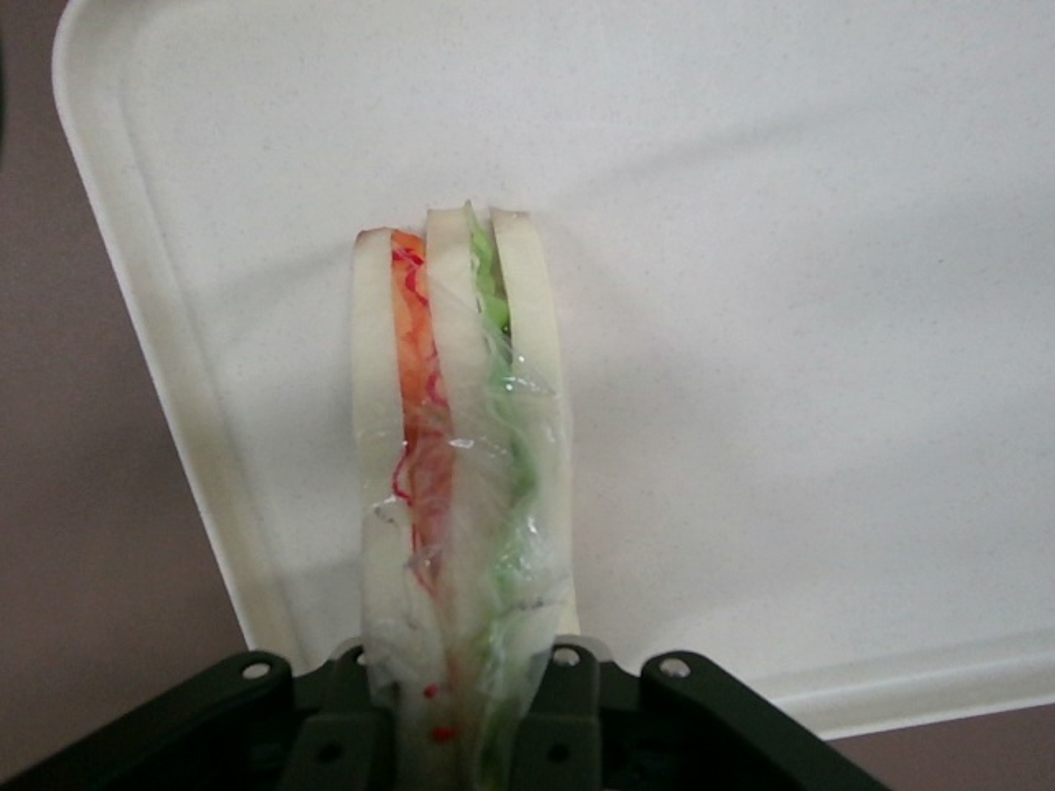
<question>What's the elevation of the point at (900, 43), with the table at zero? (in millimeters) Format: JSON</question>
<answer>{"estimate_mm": 0}</answer>
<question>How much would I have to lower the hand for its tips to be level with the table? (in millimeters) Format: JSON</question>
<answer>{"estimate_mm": 47}</answer>
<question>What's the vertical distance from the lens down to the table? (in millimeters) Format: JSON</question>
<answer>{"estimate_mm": 194}</answer>
